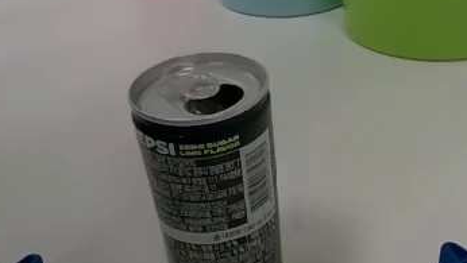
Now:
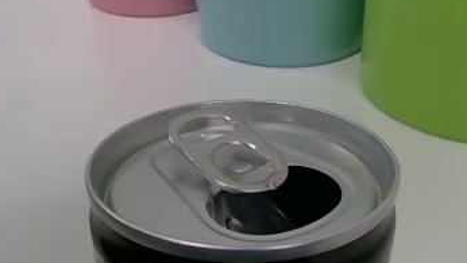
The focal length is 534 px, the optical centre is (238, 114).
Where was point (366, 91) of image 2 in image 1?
[347, 30]
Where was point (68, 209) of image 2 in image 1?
[119, 113]
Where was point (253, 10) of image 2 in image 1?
out of view
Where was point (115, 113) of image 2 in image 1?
[152, 55]
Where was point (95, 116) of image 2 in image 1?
[137, 57]
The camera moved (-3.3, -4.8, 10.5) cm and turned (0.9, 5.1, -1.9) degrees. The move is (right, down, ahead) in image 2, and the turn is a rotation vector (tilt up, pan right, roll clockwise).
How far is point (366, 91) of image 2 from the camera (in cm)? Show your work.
Match in image 1: (347, 30)
Lens distortion: small
Without the rotation = (347, 30) rotated by (-0.9, -5.1, 1.9) degrees = (301, 43)
Disparity in x = 301 - 366 = -65 px
Pixels from centre = 301 - 238 = 63 px
Depth = (focal length * move right - pixels from centre * move ahead) / disparity = (534 * (-3.3) - 63 * 10.5) / (-65) = (-1762.2 - 661.5) / (-65) = -2423.7 / (-65) = 37.3 cm
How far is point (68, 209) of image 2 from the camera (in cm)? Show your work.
Match in image 1: (119, 113)
Lens distortion: small
Without the rotation = (119, 113) rotated by (-0.9, -5.1, 1.9) degrees = (68, 117)
Disparity in y = 117 - 209 = -92 px
Pixels from centre = 117 - 114 = 3 px
Depth = (focal length * move down - pixels from centre * move ahead) / disparity = (534 * (-4.8) - 3 * 10.5) / (-92) = (-2563.2 - 31.5) / (-92) = -2594.7 / (-92) = 28.2 cm
